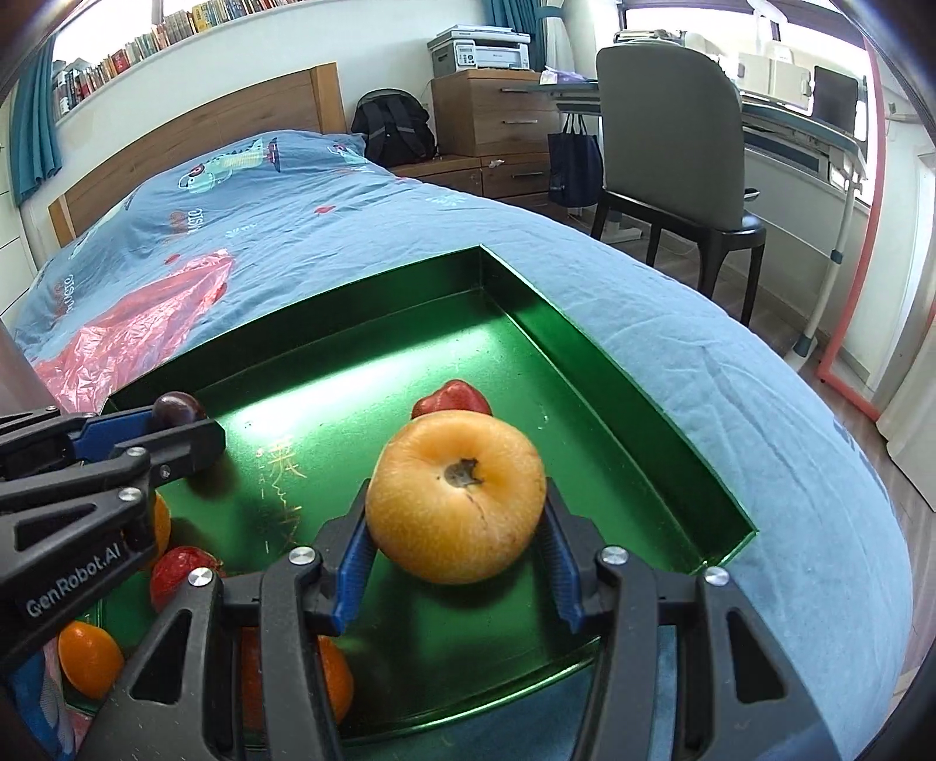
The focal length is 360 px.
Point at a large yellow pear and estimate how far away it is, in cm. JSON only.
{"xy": [457, 498], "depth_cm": 8.6}
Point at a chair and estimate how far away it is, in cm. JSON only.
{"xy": [667, 147], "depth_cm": 58.4}
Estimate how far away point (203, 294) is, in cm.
32.6
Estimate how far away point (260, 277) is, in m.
0.33
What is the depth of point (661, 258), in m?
1.39
